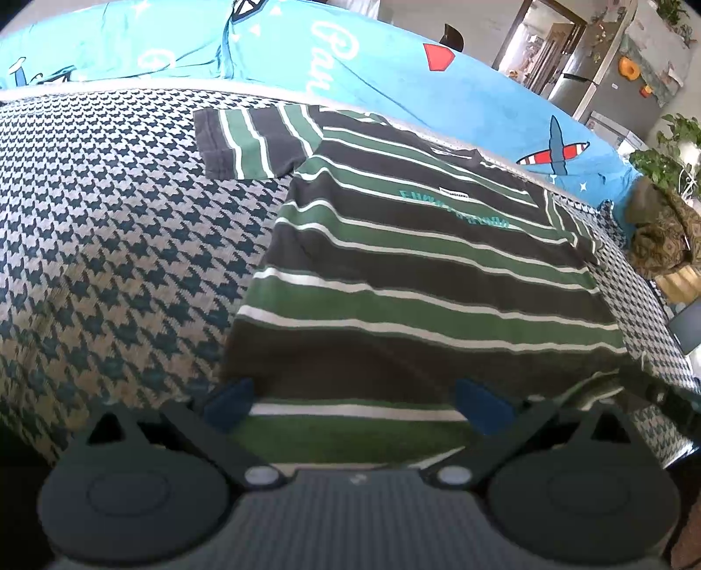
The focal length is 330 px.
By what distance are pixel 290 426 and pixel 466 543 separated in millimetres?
112

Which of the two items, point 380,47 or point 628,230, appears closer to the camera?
point 380,47

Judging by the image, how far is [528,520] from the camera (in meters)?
0.045

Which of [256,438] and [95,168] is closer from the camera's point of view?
[256,438]

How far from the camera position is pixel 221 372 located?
0.151m

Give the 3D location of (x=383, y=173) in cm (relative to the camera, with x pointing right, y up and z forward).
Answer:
(2.8, 14.1, 33.6)

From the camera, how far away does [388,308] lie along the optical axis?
204 millimetres

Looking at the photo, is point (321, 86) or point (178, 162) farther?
point (321, 86)

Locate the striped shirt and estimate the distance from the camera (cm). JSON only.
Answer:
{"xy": [416, 272], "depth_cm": 24.4}

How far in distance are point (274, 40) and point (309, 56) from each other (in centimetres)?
6.5

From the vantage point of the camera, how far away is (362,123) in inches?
15.51

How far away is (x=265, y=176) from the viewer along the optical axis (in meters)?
0.279

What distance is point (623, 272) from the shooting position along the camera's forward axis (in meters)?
0.434

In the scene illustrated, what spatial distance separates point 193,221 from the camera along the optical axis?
218mm

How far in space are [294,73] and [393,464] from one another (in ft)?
1.733

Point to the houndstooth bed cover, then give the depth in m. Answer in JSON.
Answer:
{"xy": [110, 245], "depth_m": 0.178}

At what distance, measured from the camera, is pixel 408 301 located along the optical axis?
0.705ft

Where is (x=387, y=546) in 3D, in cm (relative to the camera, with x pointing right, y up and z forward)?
(0.5, -4.1, 4.4)

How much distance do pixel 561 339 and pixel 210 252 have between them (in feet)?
0.956
